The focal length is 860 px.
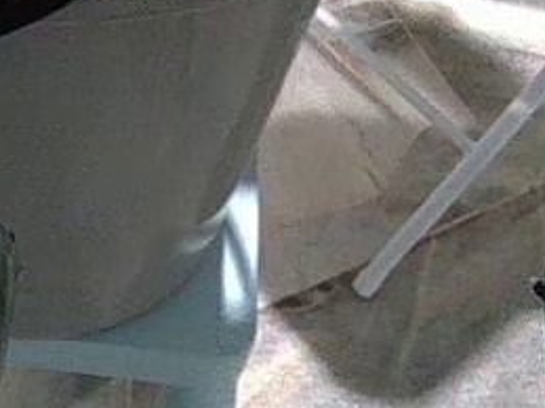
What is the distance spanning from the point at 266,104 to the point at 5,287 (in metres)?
0.34

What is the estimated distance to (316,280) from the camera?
0.92m

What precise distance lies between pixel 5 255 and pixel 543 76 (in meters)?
0.77

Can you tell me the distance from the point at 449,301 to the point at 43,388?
441 millimetres

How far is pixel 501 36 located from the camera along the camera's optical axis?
1201 mm

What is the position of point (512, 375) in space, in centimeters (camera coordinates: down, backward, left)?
(18.1, -91.0, -25.0)

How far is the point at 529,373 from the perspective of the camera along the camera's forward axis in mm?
916

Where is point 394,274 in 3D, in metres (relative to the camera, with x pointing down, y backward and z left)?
(0.078, -0.950, -0.133)

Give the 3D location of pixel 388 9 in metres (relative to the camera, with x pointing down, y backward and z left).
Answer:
(-0.262, -1.181, -0.155)

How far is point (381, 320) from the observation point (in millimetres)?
914

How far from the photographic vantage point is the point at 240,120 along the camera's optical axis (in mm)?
405

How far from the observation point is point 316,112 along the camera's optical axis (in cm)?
105.7

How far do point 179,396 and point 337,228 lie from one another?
1.311 feet

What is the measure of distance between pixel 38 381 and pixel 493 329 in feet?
1.58

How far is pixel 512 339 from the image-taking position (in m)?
0.94

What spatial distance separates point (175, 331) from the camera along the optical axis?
0.54 meters

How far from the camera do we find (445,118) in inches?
42.59

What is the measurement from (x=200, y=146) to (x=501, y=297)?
65.0 cm
